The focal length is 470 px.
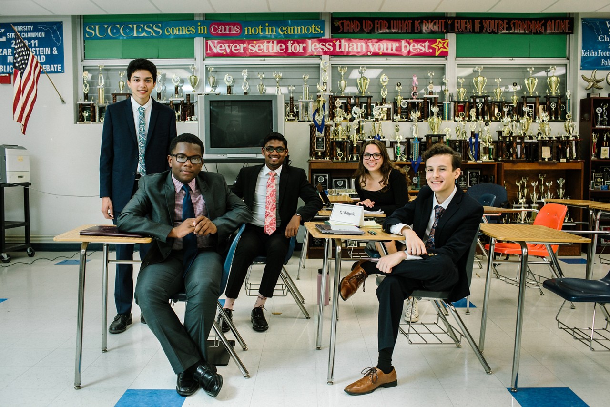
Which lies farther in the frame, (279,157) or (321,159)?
(321,159)

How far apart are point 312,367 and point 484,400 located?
86cm

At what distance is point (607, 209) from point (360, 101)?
3078 millimetres

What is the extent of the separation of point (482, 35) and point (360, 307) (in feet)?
14.3

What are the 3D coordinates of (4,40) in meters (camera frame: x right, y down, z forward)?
(-3.78, -2.05, 5.92)

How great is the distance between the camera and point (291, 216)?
3.39 meters

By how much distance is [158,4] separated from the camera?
5.42m

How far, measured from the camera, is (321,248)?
568cm

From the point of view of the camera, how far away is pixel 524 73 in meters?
6.28

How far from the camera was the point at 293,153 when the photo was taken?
6.05m

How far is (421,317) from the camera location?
11.0ft

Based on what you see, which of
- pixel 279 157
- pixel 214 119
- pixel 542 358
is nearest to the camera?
pixel 542 358

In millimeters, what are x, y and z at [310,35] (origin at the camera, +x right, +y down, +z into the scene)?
(70, -2164, 6059)

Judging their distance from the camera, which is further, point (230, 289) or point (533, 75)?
point (533, 75)

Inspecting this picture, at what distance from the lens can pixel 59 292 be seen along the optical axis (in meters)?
4.00

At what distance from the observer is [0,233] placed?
17.2ft

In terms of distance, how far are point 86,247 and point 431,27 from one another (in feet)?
17.3

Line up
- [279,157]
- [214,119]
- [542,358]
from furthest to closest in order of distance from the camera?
[214,119] → [279,157] → [542,358]

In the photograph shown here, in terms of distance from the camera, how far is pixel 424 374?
7.89 feet

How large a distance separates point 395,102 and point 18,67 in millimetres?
4523

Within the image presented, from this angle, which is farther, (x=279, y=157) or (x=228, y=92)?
(x=228, y=92)

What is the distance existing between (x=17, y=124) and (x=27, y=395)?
15.9ft

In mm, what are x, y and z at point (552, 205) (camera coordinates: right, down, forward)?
(1939, 17, 3693)
